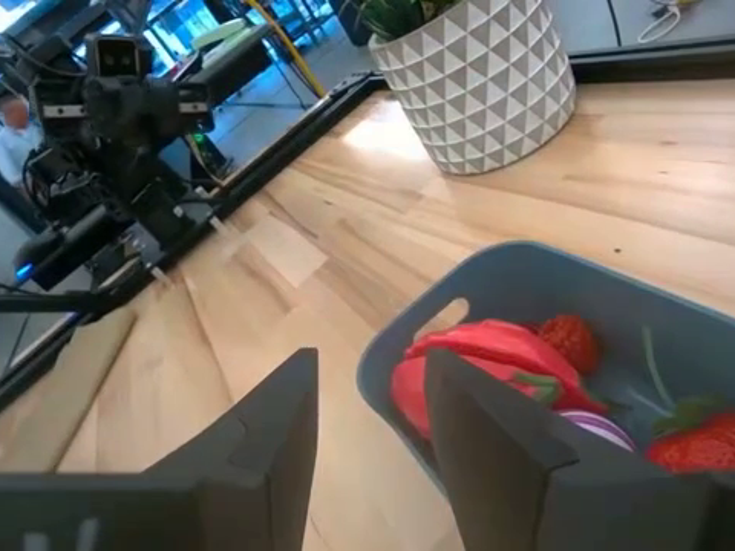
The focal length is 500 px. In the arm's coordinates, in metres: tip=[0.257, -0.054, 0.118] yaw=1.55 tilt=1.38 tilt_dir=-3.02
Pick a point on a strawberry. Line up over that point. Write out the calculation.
Strawberry: at (708, 444)
Going straight down, the gripper lands: below the picture
Offset right in the picture ≈ 0.056 m
Offset up in the picture ≈ 0.015 m
Picture right, in the arm's axes = (cos(yaw), sin(yaw)) = (cos(1.55), sin(1.55)) = (0.021, 1.000)
Picture up, in the arm's axes = (-sin(yaw), cos(yaw)) = (-1.000, 0.021)
Move = offset right × picture right + offset up × picture up = 0.056 × (0.021, 1.000) + 0.015 × (-1.000, 0.021) = (-0.014, 0.056) m
New position = tip + move = (0.257, -0.054) + (-0.014, 0.056) = (0.243, 0.002) m
Length of the move = √((-0.014)² + 0.056²) = 0.058 m
Lined up before the move (within 0.02 m)? 0.058 ≥ 0.02, so no
